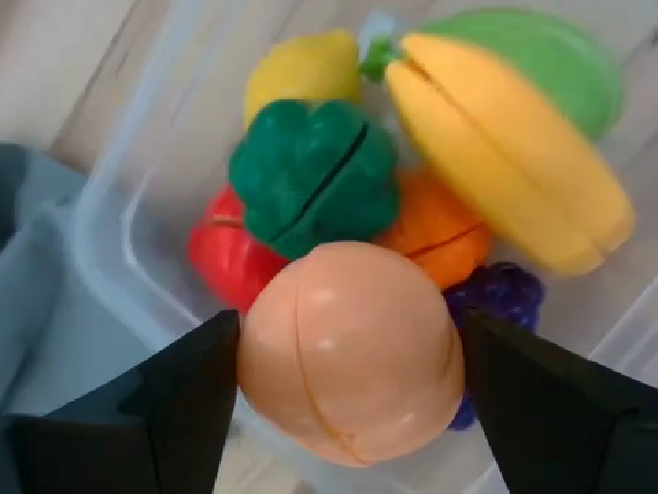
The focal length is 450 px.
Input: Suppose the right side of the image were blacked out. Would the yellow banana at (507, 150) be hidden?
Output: yes
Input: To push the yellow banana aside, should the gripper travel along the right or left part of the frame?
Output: right
